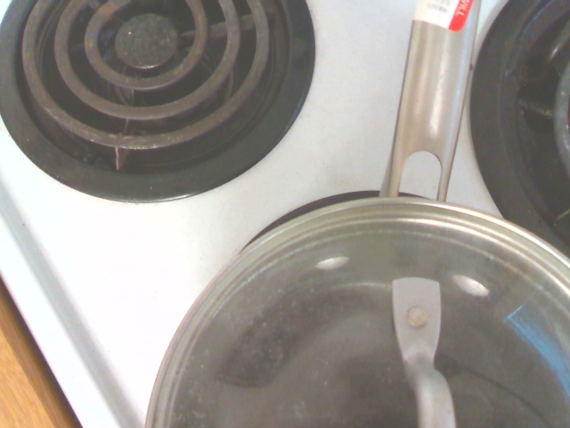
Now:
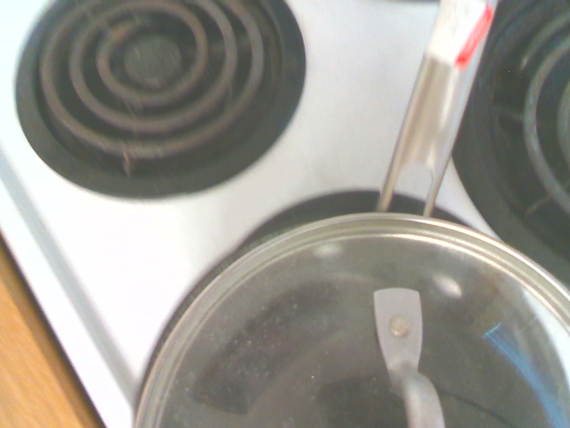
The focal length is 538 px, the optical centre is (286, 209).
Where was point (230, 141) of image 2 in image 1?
[232, 134]
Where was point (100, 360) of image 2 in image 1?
[89, 377]
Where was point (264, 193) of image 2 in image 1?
[270, 192]
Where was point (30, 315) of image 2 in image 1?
[12, 326]
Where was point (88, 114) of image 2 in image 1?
[75, 102]
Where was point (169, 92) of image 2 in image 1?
[165, 78]
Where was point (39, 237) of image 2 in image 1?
[21, 239]
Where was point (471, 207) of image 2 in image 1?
[495, 211]
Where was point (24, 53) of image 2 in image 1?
[3, 32]
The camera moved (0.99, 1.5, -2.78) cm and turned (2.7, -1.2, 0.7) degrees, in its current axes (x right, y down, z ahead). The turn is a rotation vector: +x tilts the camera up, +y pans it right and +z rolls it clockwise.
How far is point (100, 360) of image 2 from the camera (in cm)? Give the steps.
Same point in image 1: (89, 377)
Lens distortion: small
With the camera's turn undone = (89, 377) rotated by (-2.7, 1.2, -0.7) degrees = (101, 406)
Disparity in y = 406 - 360 = 46 px
Pixels from centre = 406 - 209 = 197 px
Depth = (focal length * move down - pixels from centre * move ahead) / disparity = (538 * 1.5 - 197 * (-2.78)) / 46 = (807 - (-547.66)) / 46 = 1354.66 / 46 = 29.4 cm
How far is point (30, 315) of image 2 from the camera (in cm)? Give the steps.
Same point in image 1: (12, 326)
Lens distortion: small
With the camera's turn undone = (12, 326) rotated by (-2.7, 1.2, -0.7) degrees = (25, 355)
Disparity in y = 355 - 315 = 40 px
Pixels from centre = 355 - 209 = 146 px
Depth = (focal length * move down - pixels from centre * move ahead) / disparity = (538 * 1.5 - 146 * (-2.78)) / 40 = (807 - (-405.88)) / 40 = 1212.88 / 40 = 30.3 cm
